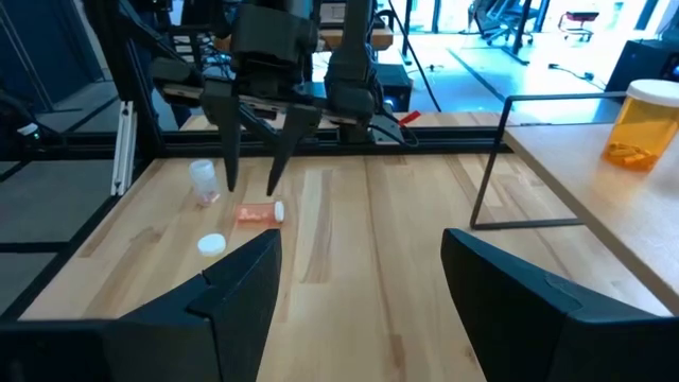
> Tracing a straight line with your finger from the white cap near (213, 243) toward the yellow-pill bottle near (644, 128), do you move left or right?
right
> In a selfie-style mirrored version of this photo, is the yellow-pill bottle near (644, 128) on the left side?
yes
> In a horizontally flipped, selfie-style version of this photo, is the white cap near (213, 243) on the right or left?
right
